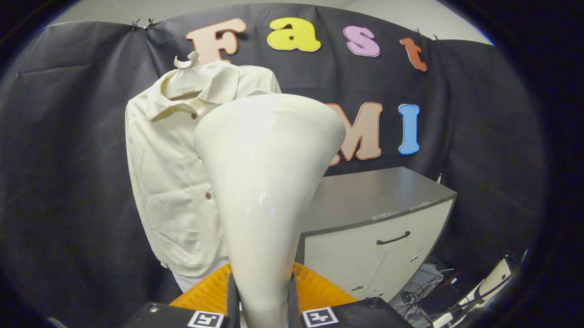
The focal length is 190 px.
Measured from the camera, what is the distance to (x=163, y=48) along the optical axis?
1.548 ft

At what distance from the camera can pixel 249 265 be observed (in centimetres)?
9.0

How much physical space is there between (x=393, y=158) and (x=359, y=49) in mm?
548

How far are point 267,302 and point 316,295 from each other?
31 mm

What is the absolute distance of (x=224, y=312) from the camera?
0.060 metres

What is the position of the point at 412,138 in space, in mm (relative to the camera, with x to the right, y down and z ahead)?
(570, -145, 767)

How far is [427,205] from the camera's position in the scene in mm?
336

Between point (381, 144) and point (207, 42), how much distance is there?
2.652 feet

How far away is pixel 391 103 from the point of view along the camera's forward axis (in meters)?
0.694

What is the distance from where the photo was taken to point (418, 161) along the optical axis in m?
0.807

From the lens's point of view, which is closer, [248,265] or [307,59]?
[248,265]

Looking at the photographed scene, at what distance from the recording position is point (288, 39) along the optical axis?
549mm

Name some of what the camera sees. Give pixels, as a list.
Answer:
- cream button-up shirt (165, 168)
- grey-topped white cabinet (380, 221)

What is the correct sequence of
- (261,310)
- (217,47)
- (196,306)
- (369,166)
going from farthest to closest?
1. (369,166)
2. (217,47)
3. (261,310)
4. (196,306)

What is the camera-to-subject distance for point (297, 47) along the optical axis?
1.858ft

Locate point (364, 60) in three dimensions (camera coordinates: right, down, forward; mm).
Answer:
(302, -472, 612)

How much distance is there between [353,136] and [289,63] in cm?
37.6

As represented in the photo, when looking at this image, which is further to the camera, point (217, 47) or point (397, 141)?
point (397, 141)
